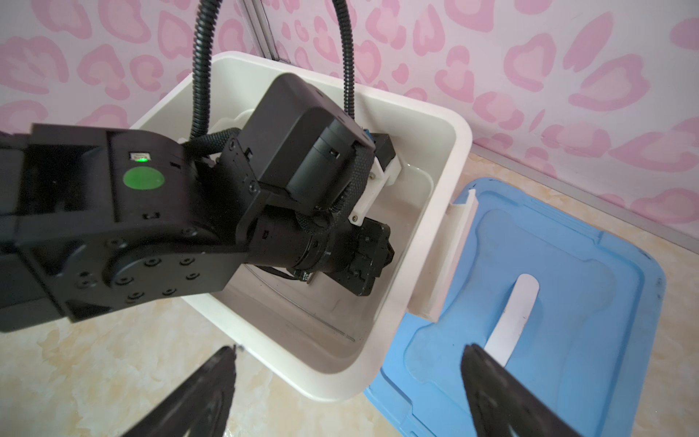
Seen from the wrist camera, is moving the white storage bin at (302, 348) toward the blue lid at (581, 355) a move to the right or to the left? right
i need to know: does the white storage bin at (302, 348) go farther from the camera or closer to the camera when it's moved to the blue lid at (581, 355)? farther
